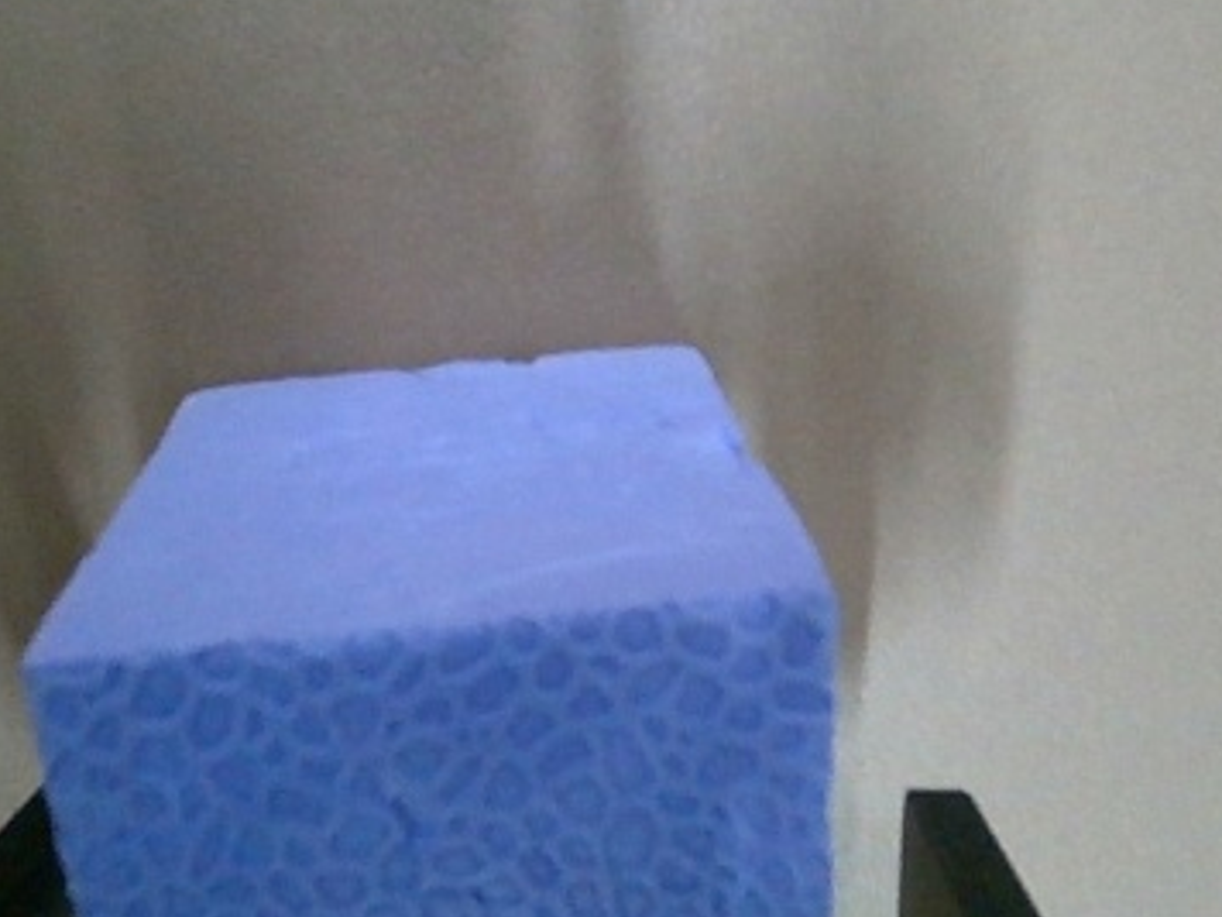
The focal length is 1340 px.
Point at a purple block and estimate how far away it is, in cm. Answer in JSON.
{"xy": [430, 674], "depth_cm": 9.6}
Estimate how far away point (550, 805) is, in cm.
10.0
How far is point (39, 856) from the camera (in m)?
0.131
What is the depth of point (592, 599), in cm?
9.7
